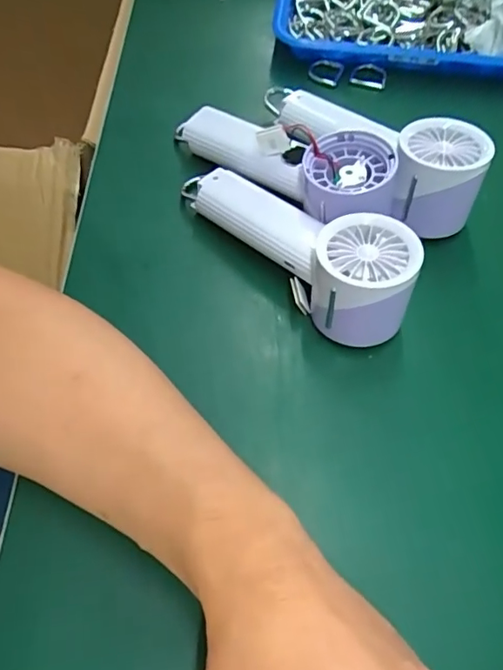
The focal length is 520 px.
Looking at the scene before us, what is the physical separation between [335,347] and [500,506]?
0.467 feet

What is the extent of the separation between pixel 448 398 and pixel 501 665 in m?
0.16

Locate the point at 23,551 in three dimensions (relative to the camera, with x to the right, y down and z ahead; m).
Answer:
(-0.121, 0.115, 0.277)

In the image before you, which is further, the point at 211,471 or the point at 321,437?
the point at 321,437

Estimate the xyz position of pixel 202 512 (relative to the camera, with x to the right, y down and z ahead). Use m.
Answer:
(-0.021, 0.074, 0.219)

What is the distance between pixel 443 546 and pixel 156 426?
8.10 inches

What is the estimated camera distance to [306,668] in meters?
0.18

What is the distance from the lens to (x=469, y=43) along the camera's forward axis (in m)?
0.47

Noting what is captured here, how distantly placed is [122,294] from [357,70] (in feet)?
1.00

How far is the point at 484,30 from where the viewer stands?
18.29 inches

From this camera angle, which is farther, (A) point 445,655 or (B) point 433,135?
(B) point 433,135

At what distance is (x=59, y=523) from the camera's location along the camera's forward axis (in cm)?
27.8

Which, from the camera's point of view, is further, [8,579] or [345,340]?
[345,340]

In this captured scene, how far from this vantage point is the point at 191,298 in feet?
1.24

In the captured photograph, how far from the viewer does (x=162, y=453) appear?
0.781ft

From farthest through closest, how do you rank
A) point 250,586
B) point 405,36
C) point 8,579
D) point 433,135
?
point 405,36
point 433,135
point 8,579
point 250,586

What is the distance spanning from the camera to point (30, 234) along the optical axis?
0.48 m

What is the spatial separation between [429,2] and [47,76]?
2.319ft

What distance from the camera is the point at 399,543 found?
331 mm

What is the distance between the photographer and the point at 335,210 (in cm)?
35.0

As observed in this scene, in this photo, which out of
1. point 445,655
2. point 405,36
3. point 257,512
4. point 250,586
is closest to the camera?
point 250,586

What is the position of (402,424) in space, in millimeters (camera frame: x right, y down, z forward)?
(95, 56, 327)

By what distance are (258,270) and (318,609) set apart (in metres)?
0.23
